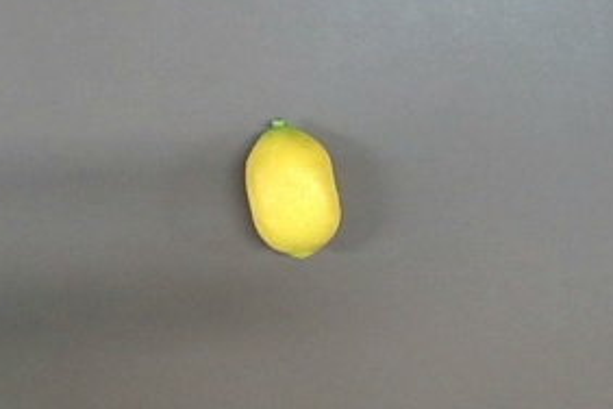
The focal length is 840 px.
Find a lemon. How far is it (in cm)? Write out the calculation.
Location: (292, 186)
Edge pixels: (277, 120), (306, 258)
Size in the image = √((306 − 277)² + (258 − 120)²) = 141 px
Actual size ≈ 9.5 cm
Depth = focal length × actual size / size in the image = 840 × 9.5 / 141 = 56.6 cm
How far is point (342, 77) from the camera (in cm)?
58.2
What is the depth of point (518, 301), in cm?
60.6
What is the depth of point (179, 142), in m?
0.59
